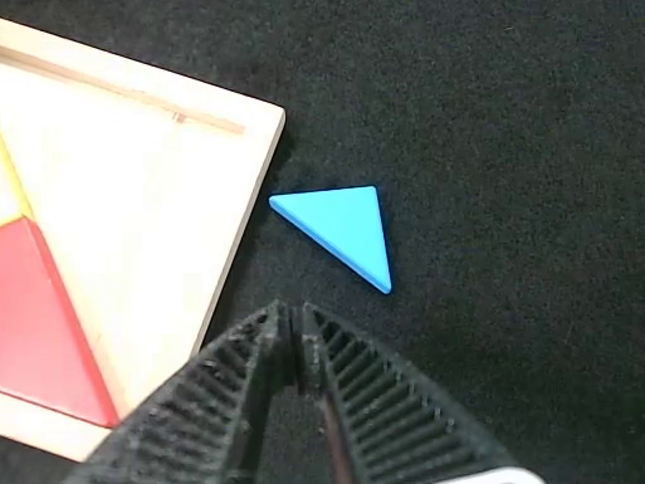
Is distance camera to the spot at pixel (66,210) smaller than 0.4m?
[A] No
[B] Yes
[B]
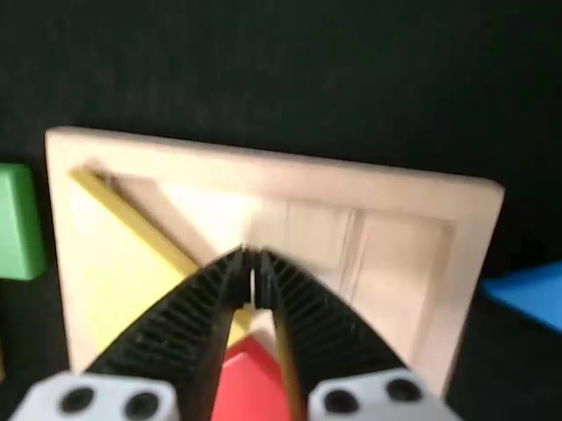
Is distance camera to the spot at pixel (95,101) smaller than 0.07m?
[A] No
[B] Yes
[A]
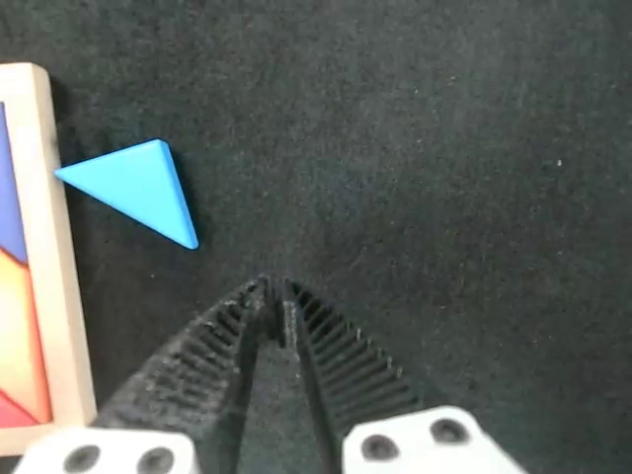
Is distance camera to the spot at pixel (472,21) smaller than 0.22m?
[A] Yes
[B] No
[A]
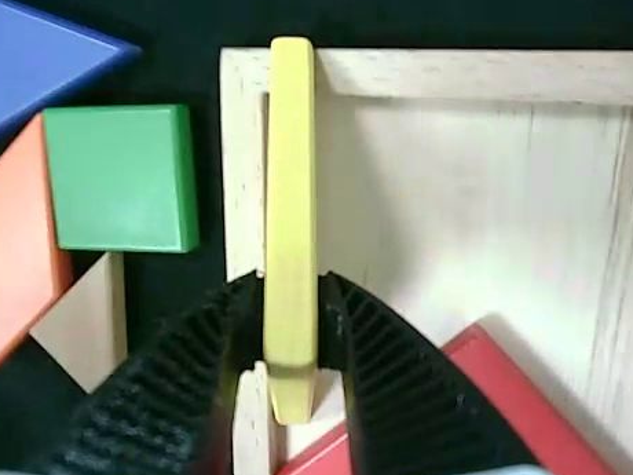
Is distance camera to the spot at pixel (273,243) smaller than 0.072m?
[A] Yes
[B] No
[B]
